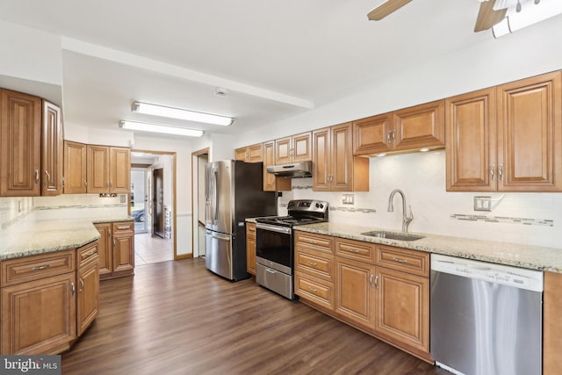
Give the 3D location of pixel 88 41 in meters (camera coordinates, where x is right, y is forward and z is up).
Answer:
(-1.44, 2.03, 1.09)

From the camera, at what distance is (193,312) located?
120 inches

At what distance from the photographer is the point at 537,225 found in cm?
206

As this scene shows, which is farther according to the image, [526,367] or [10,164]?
[10,164]

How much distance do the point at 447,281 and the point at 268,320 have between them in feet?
5.75

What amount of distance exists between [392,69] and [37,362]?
3.81 metres

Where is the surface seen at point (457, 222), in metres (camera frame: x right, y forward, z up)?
(1.61, 2.47, -0.32)

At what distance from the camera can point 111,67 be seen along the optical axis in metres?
2.27

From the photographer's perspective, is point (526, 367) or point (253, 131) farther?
point (253, 131)

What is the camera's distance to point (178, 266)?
4.92 meters

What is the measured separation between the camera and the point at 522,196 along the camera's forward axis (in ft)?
7.00

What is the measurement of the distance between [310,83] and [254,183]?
194 centimetres

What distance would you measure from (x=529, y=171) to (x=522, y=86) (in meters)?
0.61

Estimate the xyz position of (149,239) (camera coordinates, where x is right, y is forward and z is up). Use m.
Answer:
(-3.73, 7.69, -1.47)

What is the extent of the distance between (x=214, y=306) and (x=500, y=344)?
265cm

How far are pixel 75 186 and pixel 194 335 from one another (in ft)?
10.6

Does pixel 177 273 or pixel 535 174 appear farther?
pixel 177 273

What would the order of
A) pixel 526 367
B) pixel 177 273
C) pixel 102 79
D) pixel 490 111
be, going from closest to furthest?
pixel 526 367 < pixel 490 111 < pixel 102 79 < pixel 177 273

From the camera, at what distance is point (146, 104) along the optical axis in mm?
3182

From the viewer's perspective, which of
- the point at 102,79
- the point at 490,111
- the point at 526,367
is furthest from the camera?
the point at 102,79

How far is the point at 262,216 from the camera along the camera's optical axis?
175 inches

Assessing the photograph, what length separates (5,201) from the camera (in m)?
2.51

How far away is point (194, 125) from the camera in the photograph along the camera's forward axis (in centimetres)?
424
